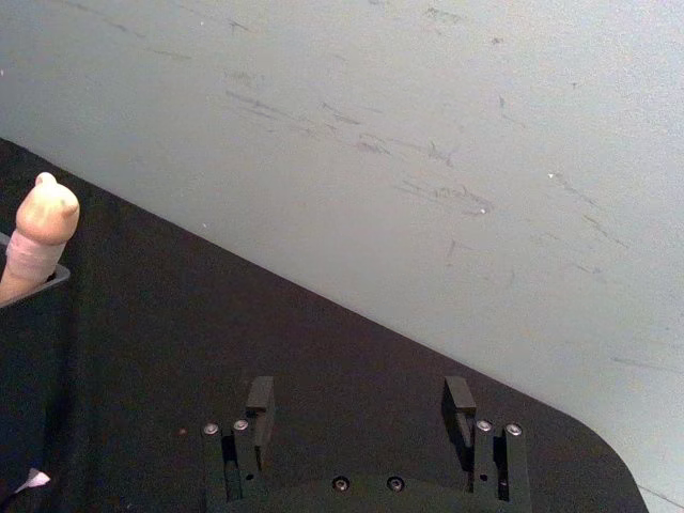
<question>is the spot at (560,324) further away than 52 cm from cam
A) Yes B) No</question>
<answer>B)</answer>
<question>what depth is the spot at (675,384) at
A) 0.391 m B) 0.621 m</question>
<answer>A)</answer>
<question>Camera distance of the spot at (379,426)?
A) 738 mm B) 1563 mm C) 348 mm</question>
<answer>C)</answer>
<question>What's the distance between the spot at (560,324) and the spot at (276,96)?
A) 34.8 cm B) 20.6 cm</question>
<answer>A)</answer>
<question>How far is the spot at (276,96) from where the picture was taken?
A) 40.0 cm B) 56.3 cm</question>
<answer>A)</answer>
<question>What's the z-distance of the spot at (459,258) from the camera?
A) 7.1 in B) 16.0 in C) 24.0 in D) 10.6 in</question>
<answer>B)</answer>
